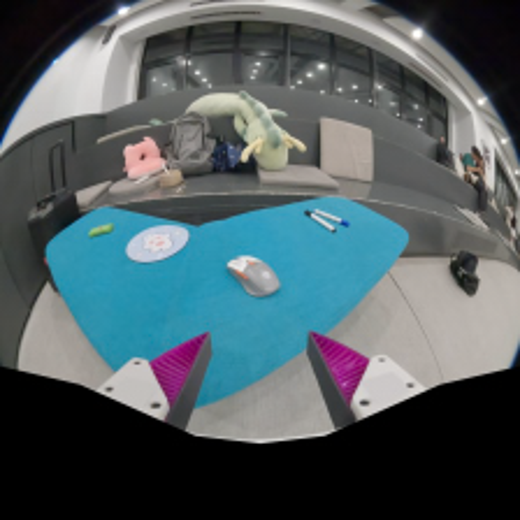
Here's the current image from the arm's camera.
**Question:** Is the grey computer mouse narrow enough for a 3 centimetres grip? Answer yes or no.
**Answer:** No.

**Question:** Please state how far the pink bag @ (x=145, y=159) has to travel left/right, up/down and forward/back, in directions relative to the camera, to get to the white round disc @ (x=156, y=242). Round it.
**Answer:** Right: 53 centimetres; down: 67 centimetres; back: 62 centimetres.

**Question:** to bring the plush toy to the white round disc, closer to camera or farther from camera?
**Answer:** Closer.

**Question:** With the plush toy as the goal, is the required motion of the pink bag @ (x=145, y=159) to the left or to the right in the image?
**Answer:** Right.

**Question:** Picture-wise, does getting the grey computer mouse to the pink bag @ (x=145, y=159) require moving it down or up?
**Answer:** Up.

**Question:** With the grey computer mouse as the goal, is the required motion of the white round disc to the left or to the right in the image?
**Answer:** Right.

